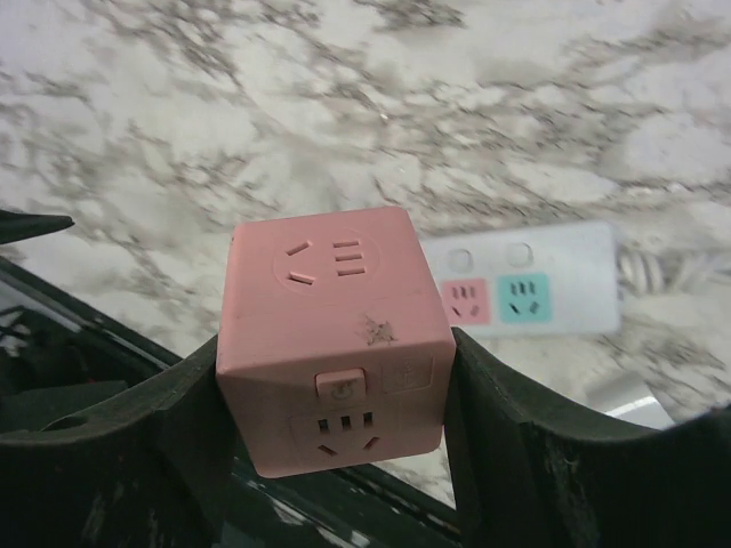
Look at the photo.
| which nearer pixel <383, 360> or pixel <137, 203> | pixel <383, 360> |
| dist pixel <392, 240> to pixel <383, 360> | 1.6 inches |
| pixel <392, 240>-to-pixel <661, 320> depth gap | 7.2 inches |
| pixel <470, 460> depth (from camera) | 4.3 inches |
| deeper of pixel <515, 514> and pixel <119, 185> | pixel <119, 185> |
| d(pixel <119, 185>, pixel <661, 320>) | 20.5 inches |
